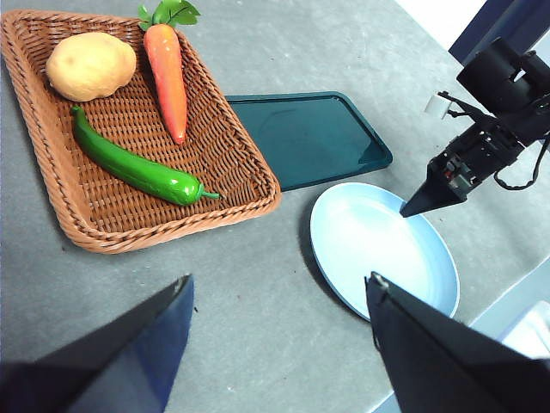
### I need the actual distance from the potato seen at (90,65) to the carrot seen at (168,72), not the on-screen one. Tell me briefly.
Roughly 7.9 centimeters.

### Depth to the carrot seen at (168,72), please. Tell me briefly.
Around 43.4 centimeters.

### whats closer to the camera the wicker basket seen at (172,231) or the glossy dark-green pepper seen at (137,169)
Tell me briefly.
Closer: the wicker basket

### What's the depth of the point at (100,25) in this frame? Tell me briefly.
Roughly 43.3 centimeters.

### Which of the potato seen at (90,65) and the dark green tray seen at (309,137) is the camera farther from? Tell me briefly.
the dark green tray

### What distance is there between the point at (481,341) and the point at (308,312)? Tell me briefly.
Just about 31.5 centimeters.

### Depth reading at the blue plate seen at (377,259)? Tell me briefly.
Around 47.3 centimeters.

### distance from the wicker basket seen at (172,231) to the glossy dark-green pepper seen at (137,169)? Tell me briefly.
My estimate is 8.5 centimeters.

